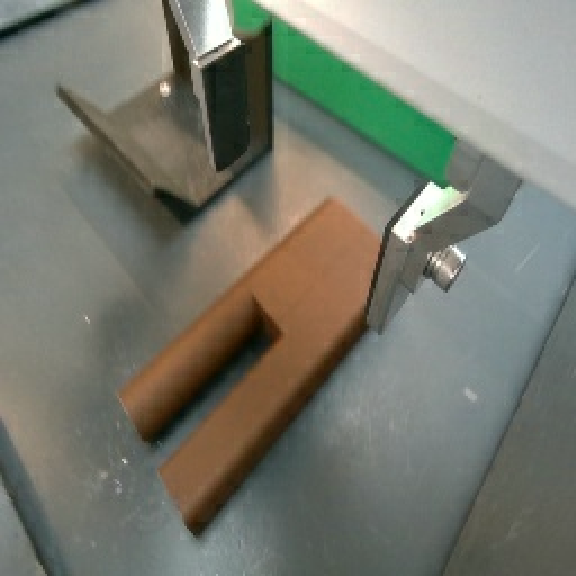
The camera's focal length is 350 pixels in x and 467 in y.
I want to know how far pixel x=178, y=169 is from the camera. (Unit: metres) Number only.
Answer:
0.259
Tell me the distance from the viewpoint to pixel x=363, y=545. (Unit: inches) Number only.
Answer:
6.2
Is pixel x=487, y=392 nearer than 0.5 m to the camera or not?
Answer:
yes
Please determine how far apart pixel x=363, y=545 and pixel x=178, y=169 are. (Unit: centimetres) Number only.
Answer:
21.5
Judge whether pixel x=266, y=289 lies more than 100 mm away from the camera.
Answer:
yes
